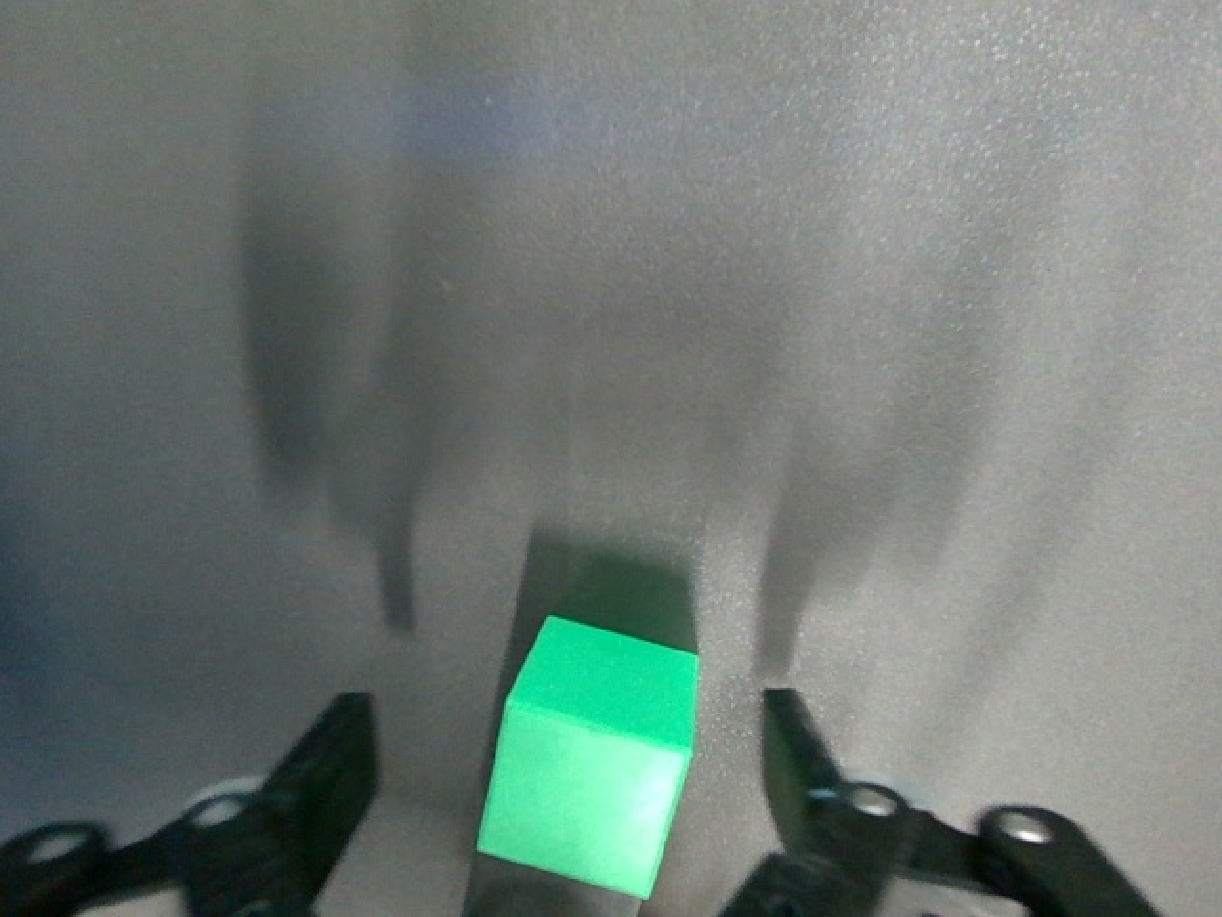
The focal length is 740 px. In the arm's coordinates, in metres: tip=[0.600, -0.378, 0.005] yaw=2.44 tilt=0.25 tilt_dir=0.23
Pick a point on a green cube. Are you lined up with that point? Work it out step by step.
Green cube: at (589, 751)
Where the gripper would land: (570, 746)
Error right in the image ≈ 0.010 m
Error up in the image ≈ 0.022 m
Image right, in the arm's axes = (cos(yaw), sin(yaw)) = (cos(2.44), sin(2.44)) = (-0.764, 0.645)
Image up, in the arm's axes = (-sin(yaw), cos(yaw)) = (-0.645, -0.764)
Move = error right * image right + error up * image up = 0.010 * (-0.764, 0.645) + 0.022 * (-0.645, -0.764) = (-0.022, -0.010) m
Goal = tip + move = (0.600, -0.378) + (-0.022, -0.010) = (0.578, -0.388) m
Length of the move = sqrt((-0.022)^2 + (-0.010)^2) = 0.024 m
Lined up (within 0.02 m)? 0.024 >= 0.02, so no
